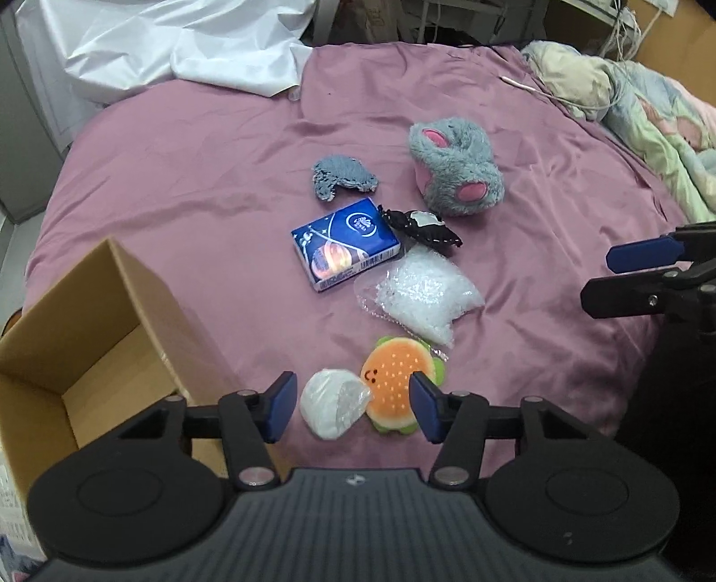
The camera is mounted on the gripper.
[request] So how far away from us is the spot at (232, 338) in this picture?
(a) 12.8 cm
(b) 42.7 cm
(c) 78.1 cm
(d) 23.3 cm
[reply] d
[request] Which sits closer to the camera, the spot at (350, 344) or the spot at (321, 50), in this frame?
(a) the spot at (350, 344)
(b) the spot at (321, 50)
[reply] a
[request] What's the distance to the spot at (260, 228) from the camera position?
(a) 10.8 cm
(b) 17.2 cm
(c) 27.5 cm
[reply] c
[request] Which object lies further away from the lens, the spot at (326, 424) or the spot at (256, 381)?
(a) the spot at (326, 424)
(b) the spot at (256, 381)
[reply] b
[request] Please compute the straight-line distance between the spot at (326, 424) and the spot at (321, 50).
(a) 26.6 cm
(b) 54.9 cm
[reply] b
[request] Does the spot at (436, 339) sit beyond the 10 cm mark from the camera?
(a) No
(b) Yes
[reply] b
